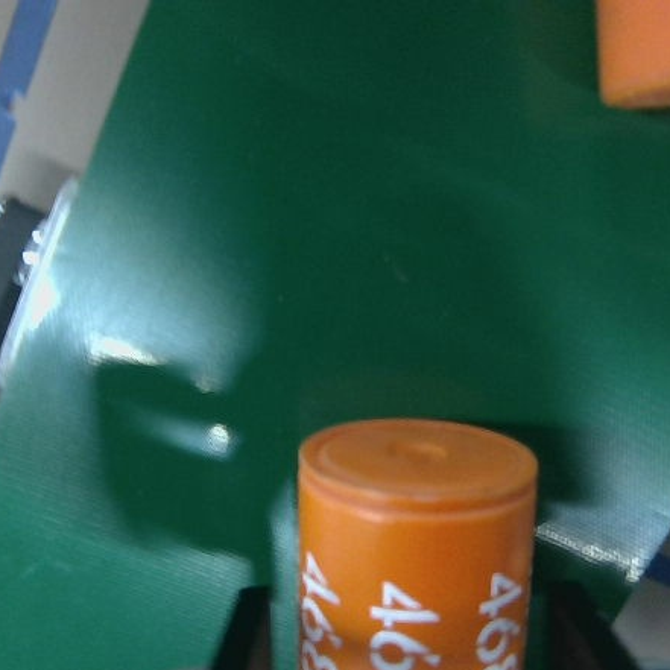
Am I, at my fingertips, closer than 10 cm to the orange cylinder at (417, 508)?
Yes
